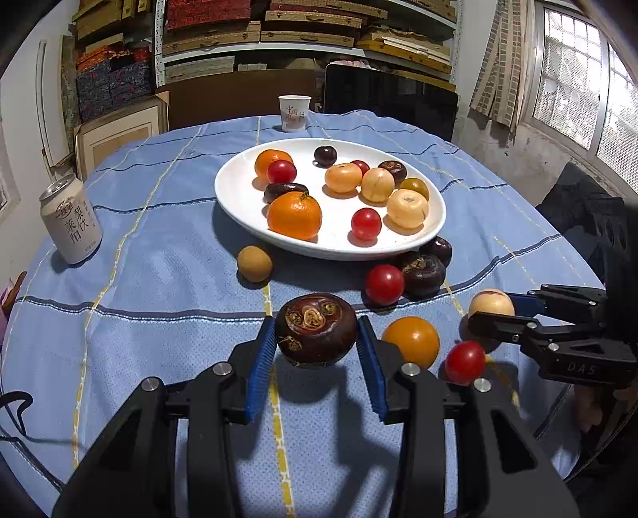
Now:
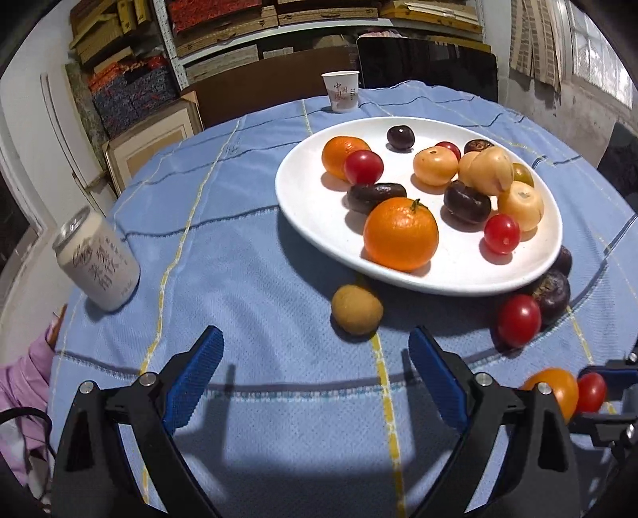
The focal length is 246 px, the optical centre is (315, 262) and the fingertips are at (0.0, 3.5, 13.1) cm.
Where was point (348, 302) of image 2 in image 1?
[247, 256]
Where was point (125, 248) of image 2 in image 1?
[94, 215]
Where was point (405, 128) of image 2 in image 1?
[330, 148]
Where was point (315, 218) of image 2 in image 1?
[241, 207]
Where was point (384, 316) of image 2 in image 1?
[274, 271]
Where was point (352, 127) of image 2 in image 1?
[287, 144]
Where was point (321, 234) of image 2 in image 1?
[242, 214]
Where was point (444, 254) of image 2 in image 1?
[332, 237]
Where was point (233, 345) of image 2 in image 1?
[166, 287]
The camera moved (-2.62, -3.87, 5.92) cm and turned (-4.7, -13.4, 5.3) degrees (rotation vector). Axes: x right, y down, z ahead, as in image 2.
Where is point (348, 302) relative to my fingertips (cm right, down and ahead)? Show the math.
In image 1: (247, 256)
Lens distortion: small
With the camera's turn undone = (247, 256) rotated by (4.7, 13.4, -5.3) degrees = (305, 240)
Disparity in y = 240 - 302 = -62 px
Pixels from centre = 240 - 262 = -22 px
Depth = (focal length * move down - pixels from centre * move ahead) / disparity = (246 * (-3.87) - (-22) * 5.92) / (-62) = (-952.02 - (-130.24)) / (-62) = -821.78 / (-62) = 13.3 cm
Right of the camera = (x - centre x) * depth / focal length = (348 - 315) * 13.3 / 246 = 1.8 cm
Down from the camera = (y - centre y) * depth / focal length = (302 - 262) * 13.3 / 246 = 2.2 cm
Offset = (right, down, depth) - fingertips = (1.8, 2.2, 13.3) - (0.0, 3.5, 13.1) = (1.8, -1.3, 0.2) cm
Would closing now pinch that exact spot? maybe
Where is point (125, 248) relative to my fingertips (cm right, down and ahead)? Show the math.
In image 1: (94, 215)
Lens distortion: too large to triangulate
Estimated depth ≈ 18.5 cm
Right of the camera ≈ -18.4 cm
Down from the camera ≈ -1.3 cm
Offset = (right, down, depth) - fingertips = (-18.4, -1.3, 18.5) - (0.0, 3.5, 13.1) = (-18.4, -4.8, 5.4) cm
Would closing now pinch that exact spot? no
